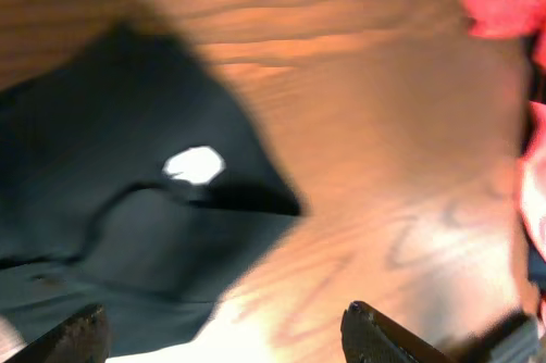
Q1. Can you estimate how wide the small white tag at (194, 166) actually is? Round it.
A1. Approx. 3 centimetres.

